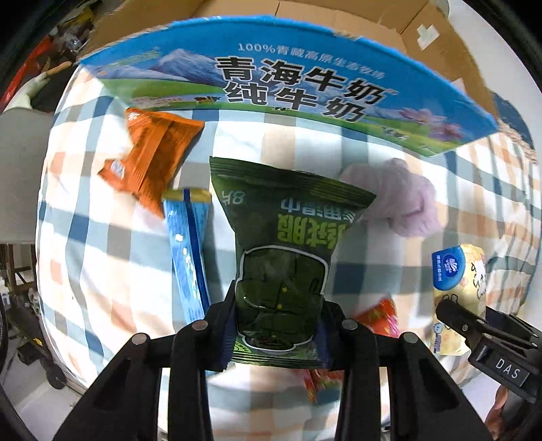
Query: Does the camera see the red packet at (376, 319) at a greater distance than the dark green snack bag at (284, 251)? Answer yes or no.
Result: yes
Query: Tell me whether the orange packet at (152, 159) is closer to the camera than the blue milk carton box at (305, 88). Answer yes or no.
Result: no
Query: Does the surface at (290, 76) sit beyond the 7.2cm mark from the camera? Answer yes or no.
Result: yes
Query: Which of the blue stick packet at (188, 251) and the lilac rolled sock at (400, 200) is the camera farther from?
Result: Farther: the lilac rolled sock
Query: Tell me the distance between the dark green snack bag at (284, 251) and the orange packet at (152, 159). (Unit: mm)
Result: Around 138mm.
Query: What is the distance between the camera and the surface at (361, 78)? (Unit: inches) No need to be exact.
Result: Depth: 4in.
